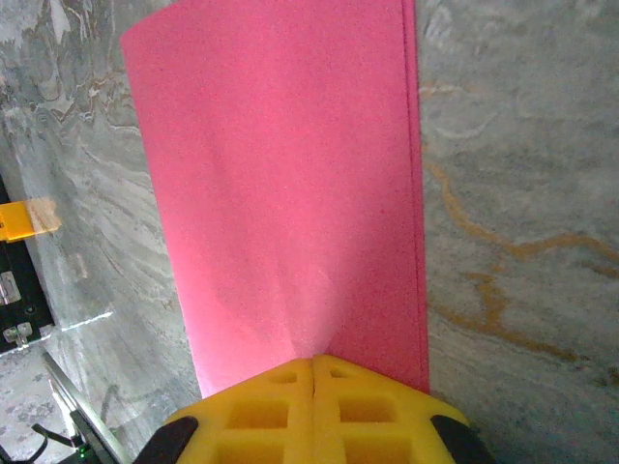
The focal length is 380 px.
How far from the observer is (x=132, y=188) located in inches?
5.88

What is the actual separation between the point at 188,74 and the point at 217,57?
0.049 feet

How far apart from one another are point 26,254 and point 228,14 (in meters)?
0.434

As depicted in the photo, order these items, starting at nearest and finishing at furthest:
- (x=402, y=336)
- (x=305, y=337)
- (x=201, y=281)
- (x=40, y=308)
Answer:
(x=402, y=336)
(x=305, y=337)
(x=201, y=281)
(x=40, y=308)

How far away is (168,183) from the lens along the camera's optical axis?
0.414 ft

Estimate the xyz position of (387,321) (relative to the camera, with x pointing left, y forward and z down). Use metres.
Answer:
(-0.015, 0.074, 0.017)

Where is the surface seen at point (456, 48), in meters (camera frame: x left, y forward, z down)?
(-0.020, 0.052, -0.026)

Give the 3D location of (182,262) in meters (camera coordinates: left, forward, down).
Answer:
(0.046, 0.135, 0.011)

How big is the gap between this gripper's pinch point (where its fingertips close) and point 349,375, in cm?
1.6

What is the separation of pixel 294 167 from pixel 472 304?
0.145 feet

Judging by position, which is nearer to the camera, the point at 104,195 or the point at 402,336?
the point at 402,336

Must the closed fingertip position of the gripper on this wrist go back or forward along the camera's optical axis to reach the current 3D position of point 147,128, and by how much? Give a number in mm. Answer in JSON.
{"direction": "forward", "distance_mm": 32}

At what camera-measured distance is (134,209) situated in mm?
153

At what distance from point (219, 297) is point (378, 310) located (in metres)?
0.065

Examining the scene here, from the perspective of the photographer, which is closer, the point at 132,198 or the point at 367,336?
the point at 367,336

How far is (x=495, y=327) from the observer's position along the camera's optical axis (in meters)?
0.059

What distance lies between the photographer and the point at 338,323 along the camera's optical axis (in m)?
0.084

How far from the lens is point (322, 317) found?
88 mm

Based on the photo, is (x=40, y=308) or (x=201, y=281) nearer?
(x=201, y=281)

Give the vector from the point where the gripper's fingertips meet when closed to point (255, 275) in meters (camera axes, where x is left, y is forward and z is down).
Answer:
(0.016, 0.011, -0.023)

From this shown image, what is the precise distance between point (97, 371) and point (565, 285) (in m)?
0.354

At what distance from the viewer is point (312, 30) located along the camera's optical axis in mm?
68

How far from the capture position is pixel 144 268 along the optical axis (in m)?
0.163

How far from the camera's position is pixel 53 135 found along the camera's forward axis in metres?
0.209

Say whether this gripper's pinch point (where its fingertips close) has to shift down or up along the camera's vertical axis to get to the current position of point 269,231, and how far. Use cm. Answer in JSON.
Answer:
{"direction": "up", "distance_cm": 3.6}

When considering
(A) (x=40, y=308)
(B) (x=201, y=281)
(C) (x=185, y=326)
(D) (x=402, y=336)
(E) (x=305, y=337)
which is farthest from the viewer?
(A) (x=40, y=308)
